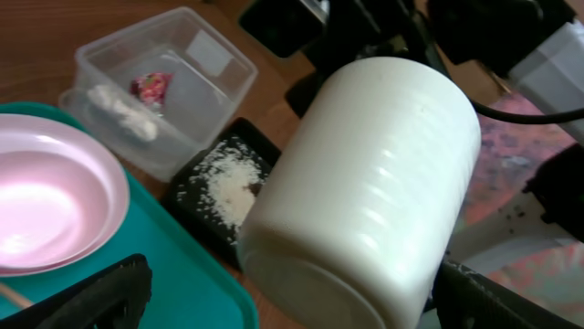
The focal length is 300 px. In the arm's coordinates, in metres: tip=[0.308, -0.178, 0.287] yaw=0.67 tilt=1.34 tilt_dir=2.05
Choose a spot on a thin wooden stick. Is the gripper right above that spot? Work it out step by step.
Thin wooden stick: at (16, 301)
Where the gripper would land: (289, 270)
Offset right in the picture ≈ -0.073 m
Offset up in the picture ≈ 0.059 m, after correcting for the viewing angle (in raw pixels, the point is below the landing spot)
Picture right, in the arm's axes = (cos(yaw), sin(yaw)) = (cos(0.67), sin(0.67)) = (0.784, 0.621)
Picture up, in the arm's axes = (-sin(yaw), cos(yaw)) = (-0.621, 0.784)
Move = offset right × picture right + offset up × picture up = -0.073 × (0.784, 0.621) + 0.059 × (-0.621, 0.784) = (-0.094, 0.001) m
New position = tip + move = (0.308, -0.178) + (-0.094, 0.001) = (0.214, -0.177) m
Length of the move = √((-0.094)² + 0.001²) = 0.094 m
Lined up (within 0.02 m)? 0.094 ≥ 0.02, so no
